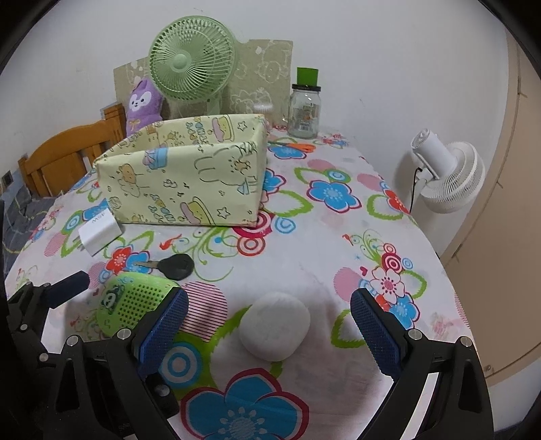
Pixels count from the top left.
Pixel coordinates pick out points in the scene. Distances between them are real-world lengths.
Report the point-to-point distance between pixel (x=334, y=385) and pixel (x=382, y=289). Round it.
Roughly 10 centimeters
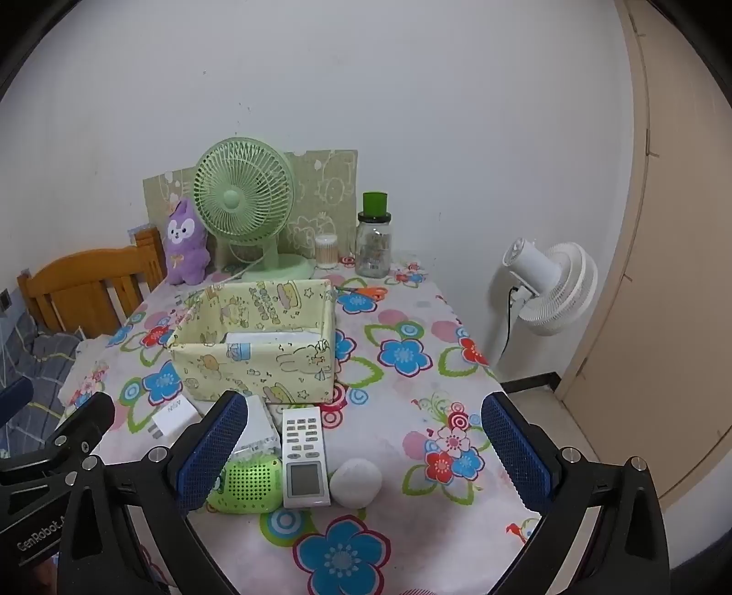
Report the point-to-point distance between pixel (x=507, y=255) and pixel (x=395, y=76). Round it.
Roughly 56 centimeters
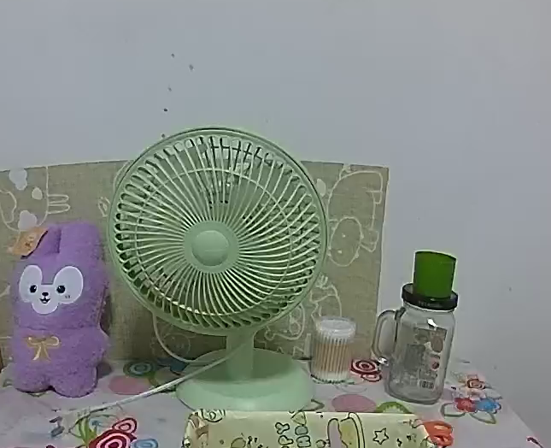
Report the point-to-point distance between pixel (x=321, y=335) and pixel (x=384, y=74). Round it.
Roughly 37 centimeters
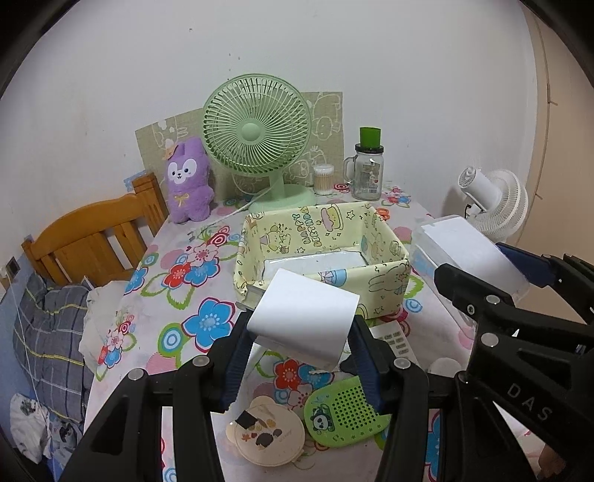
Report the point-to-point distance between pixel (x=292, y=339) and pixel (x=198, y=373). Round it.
Roughly 4 centimeters
